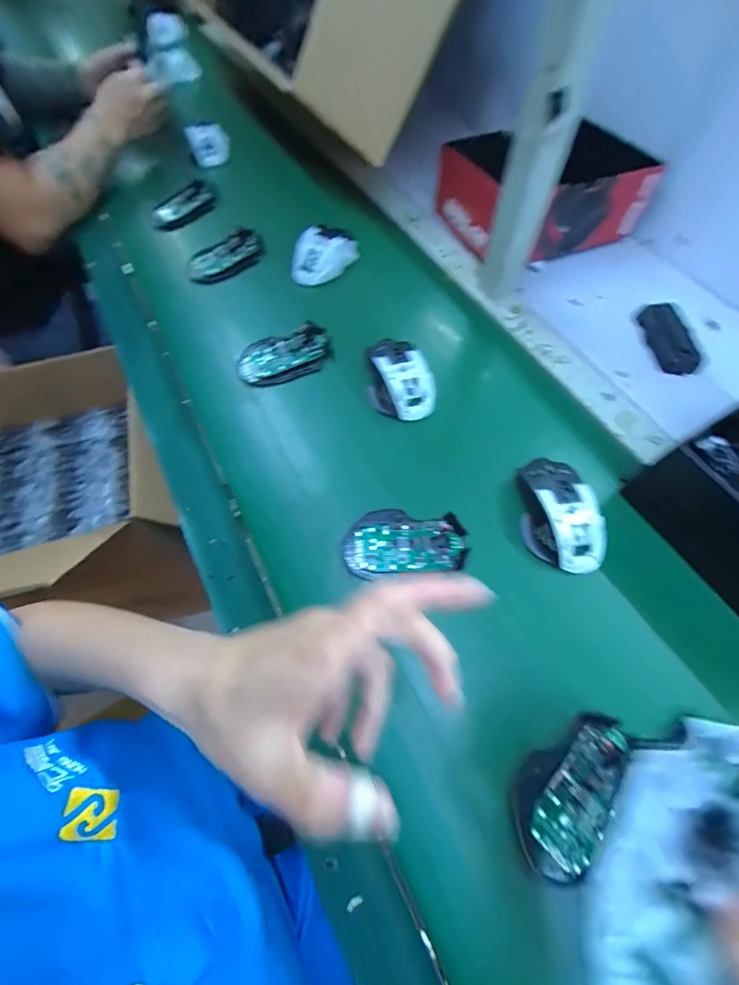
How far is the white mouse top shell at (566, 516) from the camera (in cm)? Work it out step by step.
Edge pixels: (561, 462), (561, 571)
Actual size: about 10.3 cm
Size in pixels = 571 - 462 = 109 px
Focal length: about 390 px
Distance = focal length * actual size / size in pixels = 390 * 10.3 / 109 = 36.9 cm
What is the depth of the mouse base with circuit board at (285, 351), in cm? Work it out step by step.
Edge pixels: (239, 375), (330, 340)
Actual size: about 12.1 cm
Size in pixels = sqrt((330 - 239)^2 + (375 - 340)^2) = 97 px
Distance = focal length * actual size / size in pixels = 390 * 12.1 / 97 = 48.6 cm
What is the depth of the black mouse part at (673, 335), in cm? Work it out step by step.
Edge pixels: (651, 304), (688, 375)
Actual size: about 9.8 cm
Size in pixels = sqrt((688 - 651)^2 + (375 - 304)^2) = 80 px
Distance = focal length * actual size / size in pixels = 390 * 9.8 / 80 = 47.8 cm
